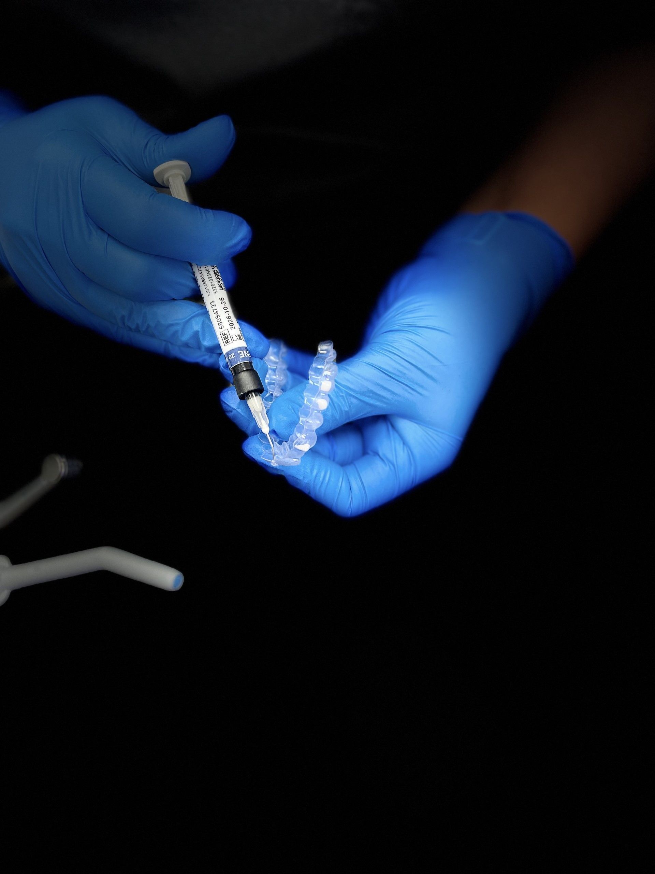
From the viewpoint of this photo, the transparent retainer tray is 249mm away.
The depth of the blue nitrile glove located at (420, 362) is 280mm.
